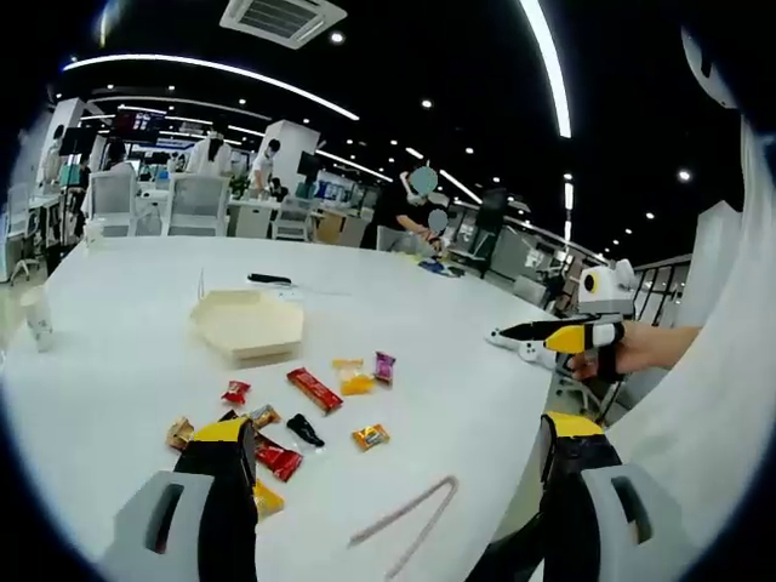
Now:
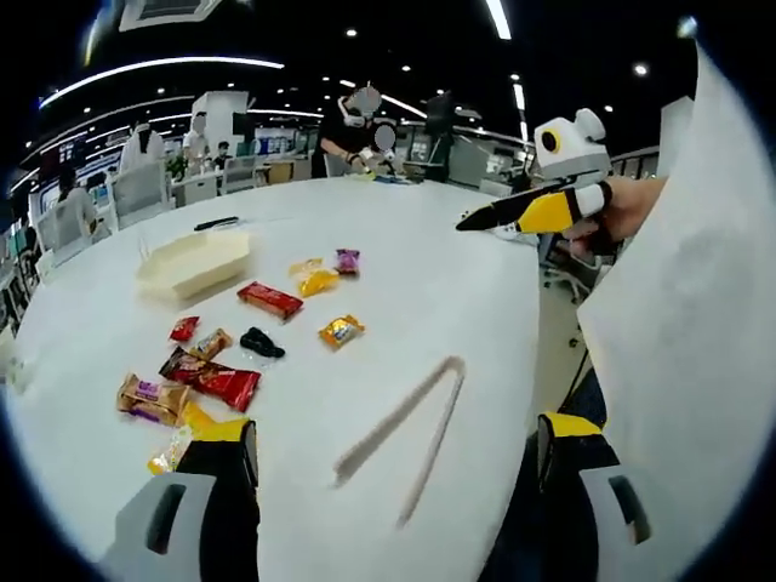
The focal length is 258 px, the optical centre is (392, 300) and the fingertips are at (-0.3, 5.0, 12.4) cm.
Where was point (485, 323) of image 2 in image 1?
[485, 449]
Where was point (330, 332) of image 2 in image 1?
[362, 436]
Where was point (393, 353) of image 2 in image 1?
[407, 463]
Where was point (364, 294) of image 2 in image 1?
[394, 403]
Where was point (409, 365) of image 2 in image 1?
[416, 475]
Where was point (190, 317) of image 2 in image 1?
[243, 382]
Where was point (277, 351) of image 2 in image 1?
[318, 441]
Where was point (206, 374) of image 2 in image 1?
[258, 445]
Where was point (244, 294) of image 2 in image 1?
[292, 377]
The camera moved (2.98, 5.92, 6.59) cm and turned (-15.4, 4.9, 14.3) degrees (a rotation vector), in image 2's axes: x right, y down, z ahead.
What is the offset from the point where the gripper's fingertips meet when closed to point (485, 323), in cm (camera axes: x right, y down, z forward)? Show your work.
Same point in image 1: (485, 449)
Lens distortion: too large to triangulate
Estimated depth ≈ 29.1 cm
Right of the camera ≈ 11.0 cm
Down from the camera ≈ 2.6 cm
From the fingertips = (right, down, depth) − fingertips = (11.0, 2.6, 29.1) − (-0.3, 5.0, 12.4) = (11.3, -2.4, 16.7) cm
Would the fingertips close on that exact spot? no
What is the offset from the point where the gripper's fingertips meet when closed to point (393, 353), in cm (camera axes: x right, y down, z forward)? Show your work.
Same point in image 1: (407, 463)
Lens distortion: too large to triangulate
Estimated depth ≈ 23.3 cm
Right of the camera = (x − centre x) × depth ÷ focal length = (393 − 392) × 23.3 ÷ 258 = 0.1 cm
Down from the camera = (y − centre y) × depth ÷ focal length = (353 − 300) × 23.3 ÷ 258 = 4.8 cm
From the fingertips = (right, down, depth) − fingertips = (0.1, 4.8, 23.3) − (-0.3, 5.0, 12.4) = (0.4, -0.2, 10.9) cm
Would the fingertips close on that exact spot? no
